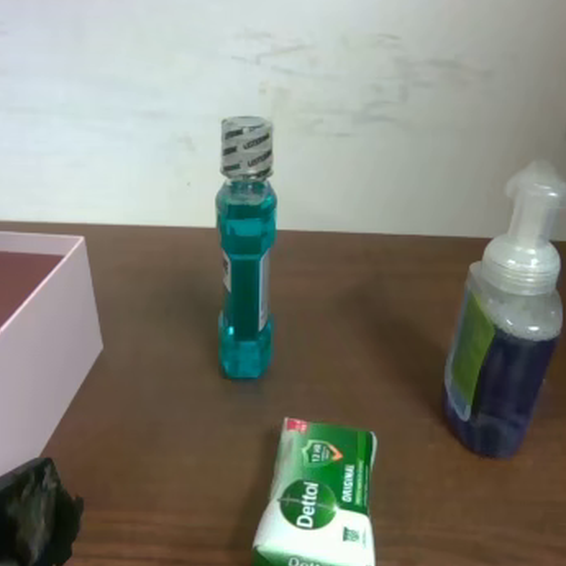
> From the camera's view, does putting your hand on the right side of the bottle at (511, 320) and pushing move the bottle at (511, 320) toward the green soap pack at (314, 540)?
yes
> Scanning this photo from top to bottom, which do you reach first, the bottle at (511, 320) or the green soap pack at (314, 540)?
the bottle
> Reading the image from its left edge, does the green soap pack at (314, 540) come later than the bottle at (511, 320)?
no
